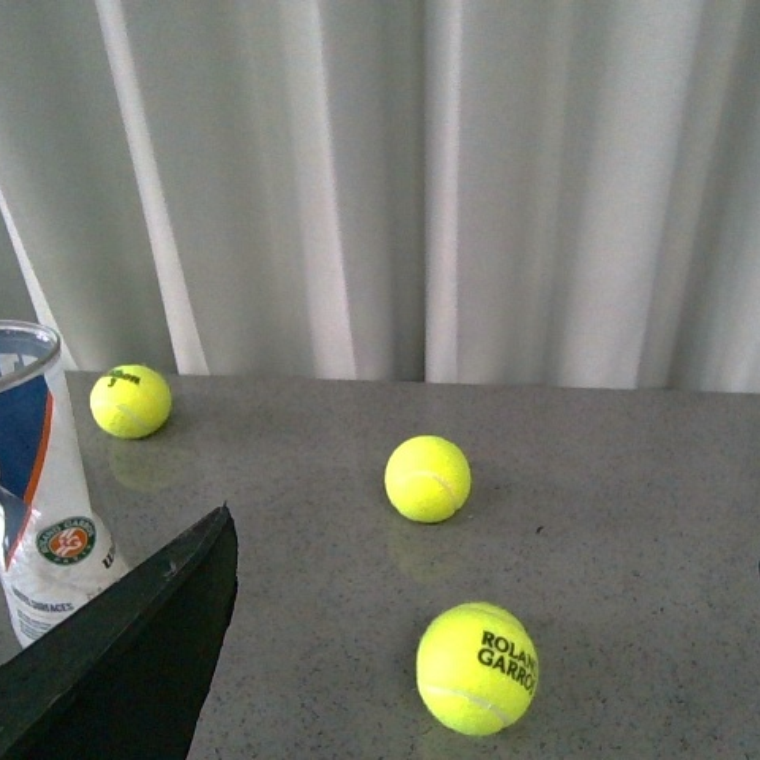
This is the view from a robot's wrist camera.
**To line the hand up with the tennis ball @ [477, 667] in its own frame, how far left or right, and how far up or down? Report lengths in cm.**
You'd move 1.3 centimeters to the right and 22.4 centimeters down.

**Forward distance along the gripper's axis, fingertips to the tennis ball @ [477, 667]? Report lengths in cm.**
13.7 centimeters along the approach axis.

